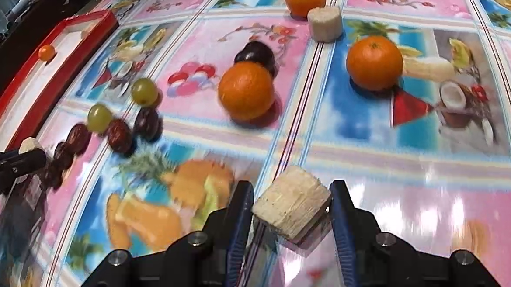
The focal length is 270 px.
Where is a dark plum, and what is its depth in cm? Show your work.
Pixel: (255, 54)
Opposite edges: (241, 50), (275, 62)
Size in pixels = √((275 - 241)² + (62 - 50)²) = 36 px
Real size ≈ 2.5 cm
Depth = focal length × real size / size in pixels = 270 × 2.5 / 36 = 18.8 cm
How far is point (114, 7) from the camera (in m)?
0.387
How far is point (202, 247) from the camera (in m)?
0.070
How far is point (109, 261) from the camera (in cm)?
5.6
